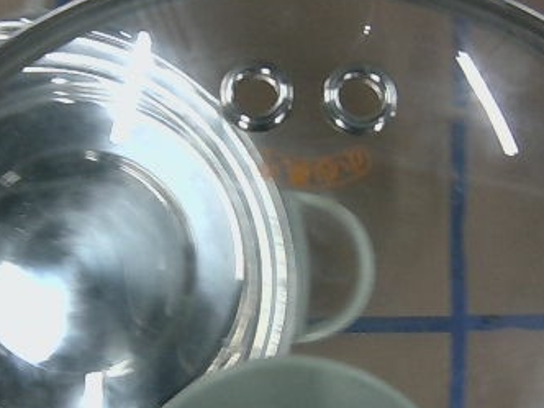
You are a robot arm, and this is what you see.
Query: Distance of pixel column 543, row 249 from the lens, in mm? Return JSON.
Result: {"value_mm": 468}
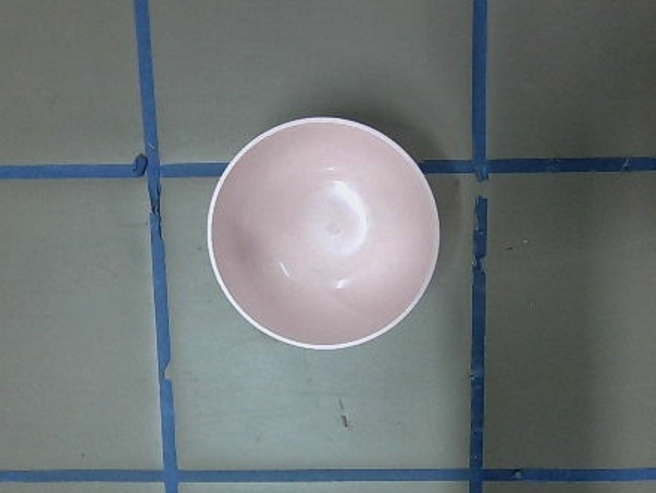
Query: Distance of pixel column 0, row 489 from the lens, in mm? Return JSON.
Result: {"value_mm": 564}
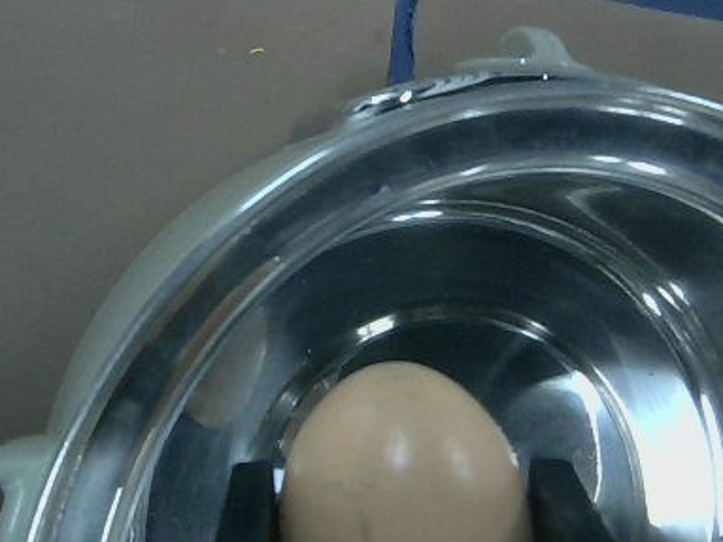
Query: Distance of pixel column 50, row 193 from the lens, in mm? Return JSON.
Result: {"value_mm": 287}
